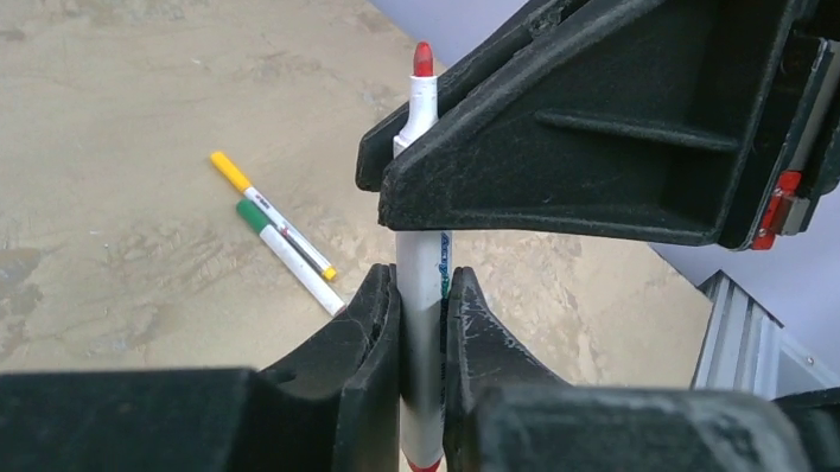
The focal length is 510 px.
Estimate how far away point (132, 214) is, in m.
0.360
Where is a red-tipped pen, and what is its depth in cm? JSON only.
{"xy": [426, 68], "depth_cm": 10.3}
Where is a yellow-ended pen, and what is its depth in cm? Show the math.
Location: (322, 265)
Edges: (213, 153), (333, 277)
Size in pixels = sqrt((333 - 213)^2 + (277 - 153)^2) = 173 px
Actual size ≈ 14.3 cm
Distance from the camera = focal length * actual size / size in pixels = 510 * 14.3 / 173 = 42.2 cm
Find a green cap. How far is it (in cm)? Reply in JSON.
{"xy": [248, 210], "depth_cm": 39.7}
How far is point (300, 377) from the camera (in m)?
0.072
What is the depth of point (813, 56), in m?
0.104
